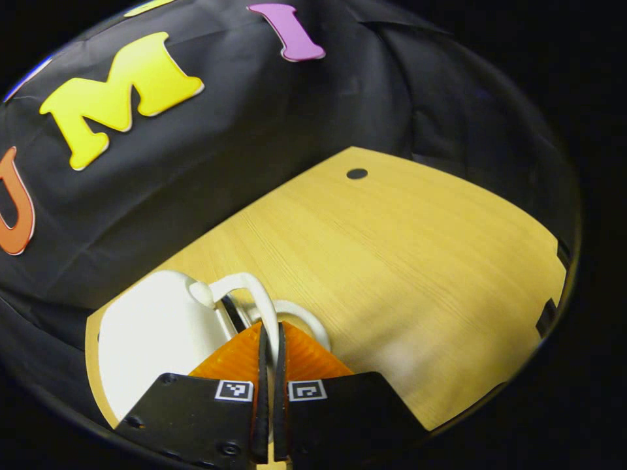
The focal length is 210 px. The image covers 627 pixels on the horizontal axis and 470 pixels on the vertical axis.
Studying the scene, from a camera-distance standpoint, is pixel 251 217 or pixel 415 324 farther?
pixel 251 217

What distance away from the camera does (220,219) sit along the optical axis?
491 millimetres

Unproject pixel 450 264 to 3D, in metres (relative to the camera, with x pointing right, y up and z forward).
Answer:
(0.217, -0.049, 0.272)

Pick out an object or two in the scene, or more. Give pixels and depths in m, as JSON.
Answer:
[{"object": "wooden table", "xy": [381, 261], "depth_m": 0.313}, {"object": "suitcase", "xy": [156, 333], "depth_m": 0.120}]

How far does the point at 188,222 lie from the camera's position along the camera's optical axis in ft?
1.446

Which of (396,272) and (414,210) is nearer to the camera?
(396,272)

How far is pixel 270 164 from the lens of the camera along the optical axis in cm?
49.4

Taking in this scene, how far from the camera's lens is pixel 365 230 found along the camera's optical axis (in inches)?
14.59

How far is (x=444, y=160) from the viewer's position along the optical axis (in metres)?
0.639

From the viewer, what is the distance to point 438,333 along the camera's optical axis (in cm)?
20.4

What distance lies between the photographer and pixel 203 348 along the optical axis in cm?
11.7

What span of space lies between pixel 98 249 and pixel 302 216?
52.0 centimetres

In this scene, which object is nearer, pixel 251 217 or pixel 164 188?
pixel 164 188

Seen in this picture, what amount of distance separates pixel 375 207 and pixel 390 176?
0.143m

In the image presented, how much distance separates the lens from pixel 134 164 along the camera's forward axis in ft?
0.953

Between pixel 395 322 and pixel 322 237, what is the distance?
0.690ft

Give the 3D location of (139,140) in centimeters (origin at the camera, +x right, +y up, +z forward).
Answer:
(-33.9, 22.8, 27.2)

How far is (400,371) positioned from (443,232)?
0.855 ft
